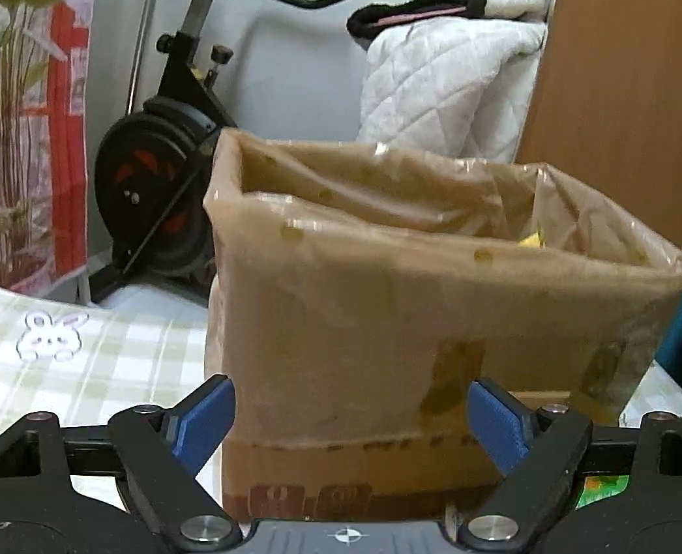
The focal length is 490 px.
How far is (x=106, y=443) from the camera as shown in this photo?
3.42 inches

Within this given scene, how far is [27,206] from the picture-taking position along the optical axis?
84.3 cm

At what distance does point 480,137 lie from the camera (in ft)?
2.574

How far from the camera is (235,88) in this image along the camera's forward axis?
1.346 m

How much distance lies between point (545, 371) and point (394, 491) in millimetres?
128

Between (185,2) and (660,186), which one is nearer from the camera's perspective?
(660,186)

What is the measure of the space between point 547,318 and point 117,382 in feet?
1.155

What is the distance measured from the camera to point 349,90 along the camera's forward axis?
123.7 centimetres

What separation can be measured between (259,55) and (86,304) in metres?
0.839

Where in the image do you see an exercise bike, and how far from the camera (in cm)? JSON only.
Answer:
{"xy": [177, 103], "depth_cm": 110.4}

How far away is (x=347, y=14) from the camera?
1.150 metres

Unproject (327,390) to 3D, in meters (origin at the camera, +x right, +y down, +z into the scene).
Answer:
(-0.007, 0.058, 0.245)

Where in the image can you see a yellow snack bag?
(531,240)

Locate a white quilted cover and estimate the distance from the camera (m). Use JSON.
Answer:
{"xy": [444, 90], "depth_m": 0.735}

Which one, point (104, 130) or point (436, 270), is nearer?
point (436, 270)

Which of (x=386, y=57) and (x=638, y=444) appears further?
(x=386, y=57)

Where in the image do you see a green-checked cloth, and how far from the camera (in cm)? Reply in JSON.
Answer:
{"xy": [1, 377], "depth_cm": 36.0}

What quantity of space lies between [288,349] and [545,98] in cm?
53.6

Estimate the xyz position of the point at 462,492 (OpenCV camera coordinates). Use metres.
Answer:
(0.087, 0.156, 0.320)

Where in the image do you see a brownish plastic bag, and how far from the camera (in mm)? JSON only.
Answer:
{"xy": [425, 298], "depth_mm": 222}

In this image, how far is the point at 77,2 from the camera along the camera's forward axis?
75.7 centimetres

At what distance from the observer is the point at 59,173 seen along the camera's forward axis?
899 millimetres
